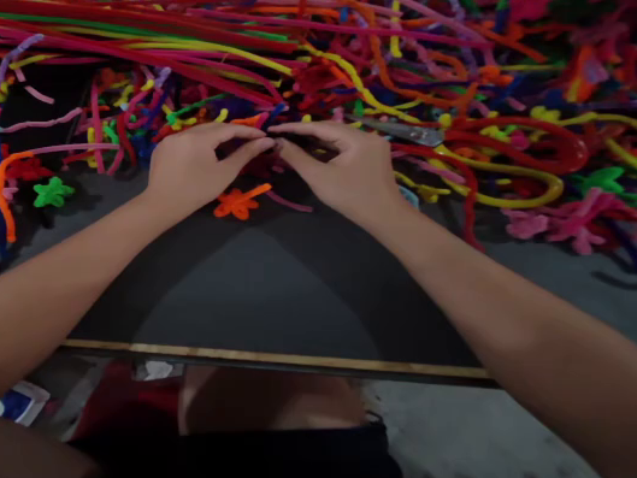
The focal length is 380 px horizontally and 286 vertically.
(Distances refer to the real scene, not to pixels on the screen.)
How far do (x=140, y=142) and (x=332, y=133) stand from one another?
0.562 feet

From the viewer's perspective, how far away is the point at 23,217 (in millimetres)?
278

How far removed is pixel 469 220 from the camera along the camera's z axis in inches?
15.34

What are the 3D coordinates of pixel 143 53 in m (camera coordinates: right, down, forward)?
(-0.157, -0.236, 0.308)

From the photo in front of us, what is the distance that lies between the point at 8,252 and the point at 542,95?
1.703 ft

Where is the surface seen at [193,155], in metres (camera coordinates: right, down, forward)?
(-0.091, -0.083, 0.272)

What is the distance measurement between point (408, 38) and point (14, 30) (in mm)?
379

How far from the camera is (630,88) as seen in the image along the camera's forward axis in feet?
1.358

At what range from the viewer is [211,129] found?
278 mm

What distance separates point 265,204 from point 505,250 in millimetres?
198

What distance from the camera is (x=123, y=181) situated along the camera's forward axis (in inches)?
12.62

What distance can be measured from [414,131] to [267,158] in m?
0.141

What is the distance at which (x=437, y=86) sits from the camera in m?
0.404

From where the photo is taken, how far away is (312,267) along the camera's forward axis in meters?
0.334

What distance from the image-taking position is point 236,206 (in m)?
0.328

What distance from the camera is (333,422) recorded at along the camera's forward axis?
43.7 centimetres

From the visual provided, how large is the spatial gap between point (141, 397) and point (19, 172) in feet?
1.376

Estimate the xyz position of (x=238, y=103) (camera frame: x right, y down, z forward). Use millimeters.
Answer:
(-74, -180, 363)
